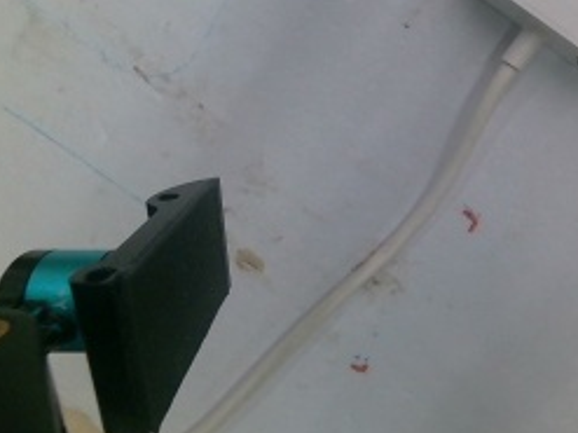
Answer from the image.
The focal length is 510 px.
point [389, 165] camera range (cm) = 23.5
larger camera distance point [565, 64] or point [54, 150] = point [54, 150]
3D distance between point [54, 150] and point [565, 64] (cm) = 25.2
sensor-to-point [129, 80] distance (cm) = 26.1
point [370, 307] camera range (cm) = 25.4
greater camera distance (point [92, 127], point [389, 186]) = point [92, 127]
